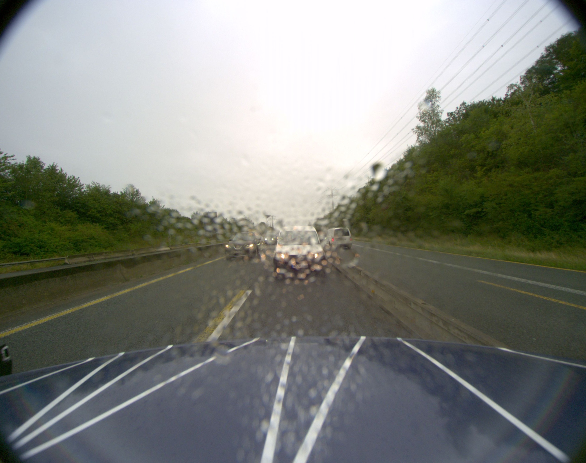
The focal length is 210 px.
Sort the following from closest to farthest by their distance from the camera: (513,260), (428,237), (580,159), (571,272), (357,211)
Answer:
(571,272)
(513,260)
(580,159)
(428,237)
(357,211)

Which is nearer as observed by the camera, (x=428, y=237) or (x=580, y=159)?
(x=580, y=159)

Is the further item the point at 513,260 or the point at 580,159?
the point at 580,159

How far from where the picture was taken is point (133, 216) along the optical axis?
40.9m

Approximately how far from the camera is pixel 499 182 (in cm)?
1353

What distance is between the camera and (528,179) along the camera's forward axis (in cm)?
1130

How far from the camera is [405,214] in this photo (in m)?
23.6

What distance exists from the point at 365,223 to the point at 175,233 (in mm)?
47360

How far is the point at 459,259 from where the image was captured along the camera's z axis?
10278 mm

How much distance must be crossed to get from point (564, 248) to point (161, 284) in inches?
653

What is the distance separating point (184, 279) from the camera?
7.94 metres

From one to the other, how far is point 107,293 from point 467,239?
20.6 m

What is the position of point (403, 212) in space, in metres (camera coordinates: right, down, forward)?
(12.62, -2.41, 23.79)

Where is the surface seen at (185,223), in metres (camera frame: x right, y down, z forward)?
(-32.97, -3.30, 62.53)

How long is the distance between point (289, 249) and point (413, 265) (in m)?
5.74

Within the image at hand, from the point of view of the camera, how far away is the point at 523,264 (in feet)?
27.0

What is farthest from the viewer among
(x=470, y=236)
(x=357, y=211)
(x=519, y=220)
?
(x=357, y=211)

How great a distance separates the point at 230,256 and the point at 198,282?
4.23 m

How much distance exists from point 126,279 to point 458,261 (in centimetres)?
1398

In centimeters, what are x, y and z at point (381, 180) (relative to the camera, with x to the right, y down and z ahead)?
(1860, -1135, 4397)

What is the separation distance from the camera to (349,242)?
13784 millimetres

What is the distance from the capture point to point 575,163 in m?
10.1

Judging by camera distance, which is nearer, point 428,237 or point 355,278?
point 355,278
